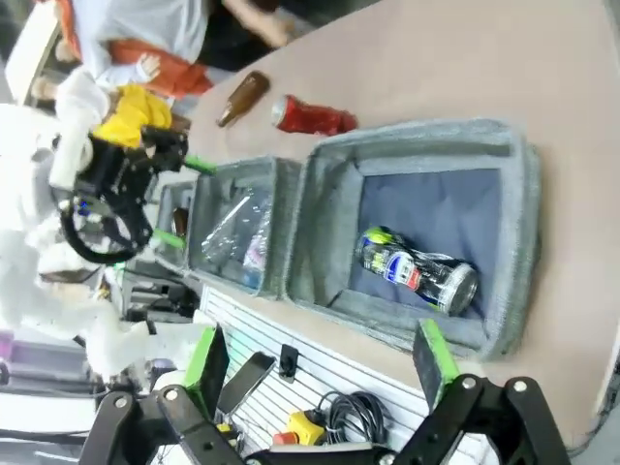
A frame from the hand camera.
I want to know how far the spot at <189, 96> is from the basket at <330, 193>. Approximately 43.7 inches
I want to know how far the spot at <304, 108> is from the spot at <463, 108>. Approximately 8.5 inches
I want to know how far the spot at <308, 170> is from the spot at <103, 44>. Approximately 42.4 inches
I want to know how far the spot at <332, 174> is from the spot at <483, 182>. Approximately 8.4 inches
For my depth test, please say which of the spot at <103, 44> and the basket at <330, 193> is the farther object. The spot at <103, 44>
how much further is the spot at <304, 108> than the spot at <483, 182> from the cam Approximately 4.9 inches
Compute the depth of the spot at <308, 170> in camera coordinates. Approximately 18.3 inches
